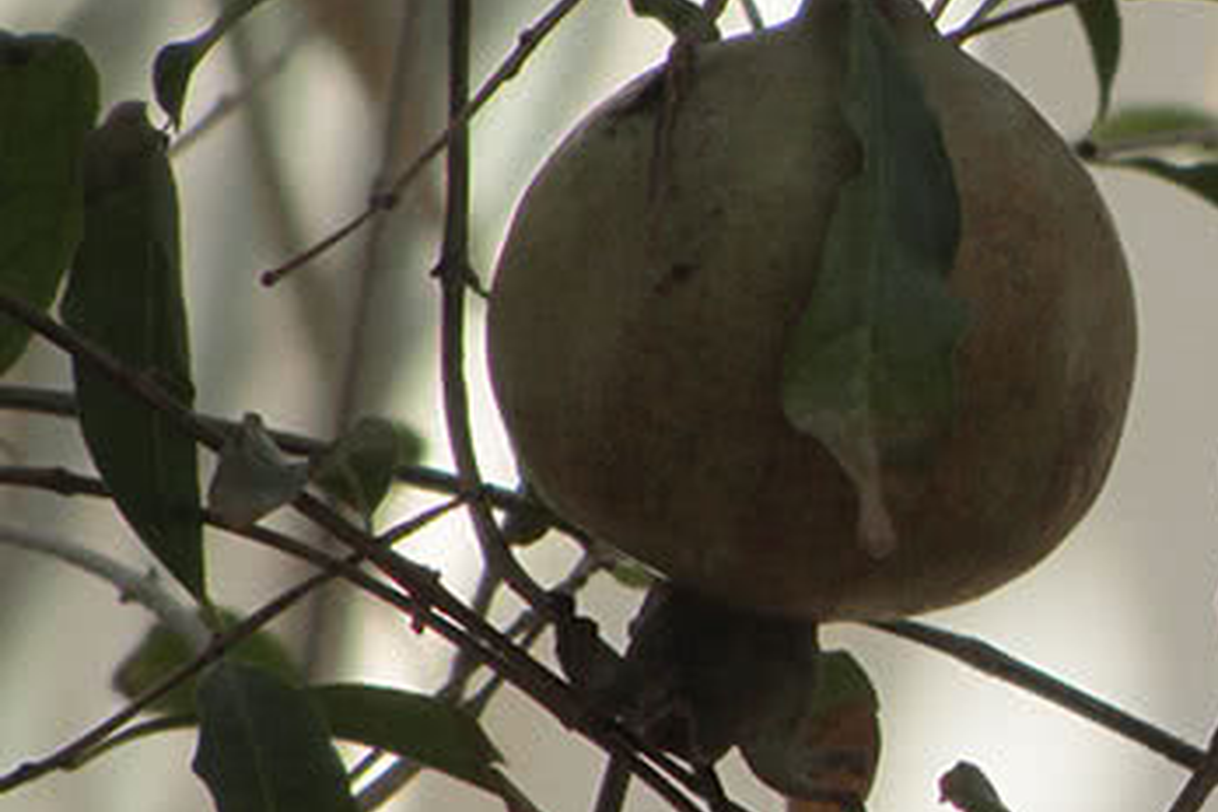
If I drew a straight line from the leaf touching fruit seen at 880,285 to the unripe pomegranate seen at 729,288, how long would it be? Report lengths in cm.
approx. 2.4 cm
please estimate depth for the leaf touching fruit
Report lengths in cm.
approx. 50.5 cm
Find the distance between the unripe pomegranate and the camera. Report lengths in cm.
approx. 52.0 cm
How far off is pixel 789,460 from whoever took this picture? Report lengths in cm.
approx. 52.7 cm
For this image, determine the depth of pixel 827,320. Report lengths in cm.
approx. 50.6 cm
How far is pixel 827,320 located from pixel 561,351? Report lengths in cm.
approx. 4.4 cm
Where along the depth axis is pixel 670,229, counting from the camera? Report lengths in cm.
approx. 52.4 cm
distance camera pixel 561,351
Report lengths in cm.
approx. 53.4 cm
